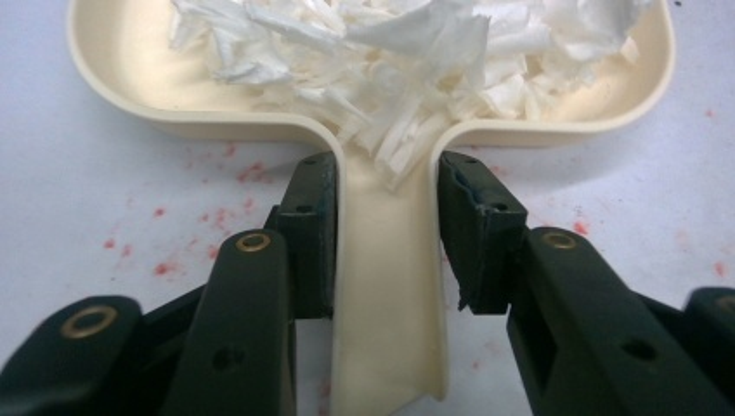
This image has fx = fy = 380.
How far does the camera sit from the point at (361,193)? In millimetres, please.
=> 104 mm.
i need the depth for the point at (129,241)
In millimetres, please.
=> 110 mm.
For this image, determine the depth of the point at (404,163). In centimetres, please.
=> 10.0 cm.
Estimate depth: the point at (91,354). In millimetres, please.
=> 48 mm.
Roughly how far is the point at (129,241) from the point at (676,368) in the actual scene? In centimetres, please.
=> 12.6 cm.
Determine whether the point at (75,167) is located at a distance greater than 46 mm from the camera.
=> Yes.
